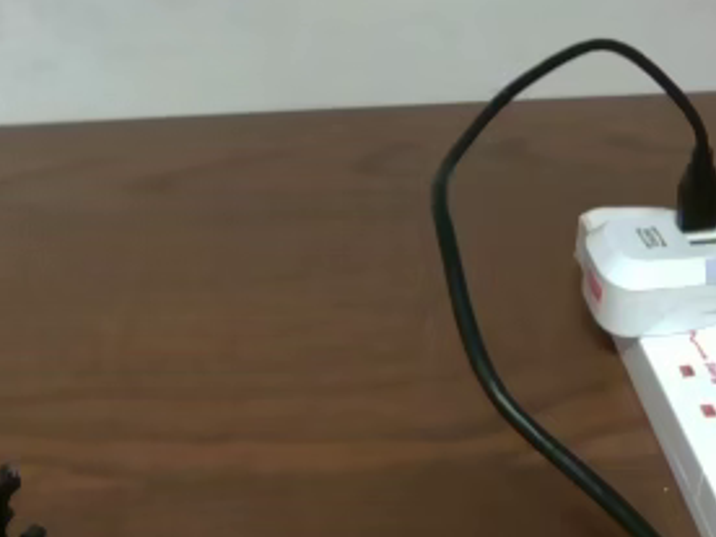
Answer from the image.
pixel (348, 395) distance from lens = 0.356 meters.
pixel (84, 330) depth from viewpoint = 0.405 meters.
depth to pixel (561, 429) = 0.329 meters.
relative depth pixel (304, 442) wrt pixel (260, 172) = -0.194 meters.
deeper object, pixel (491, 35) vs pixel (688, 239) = Pixel (491, 35).
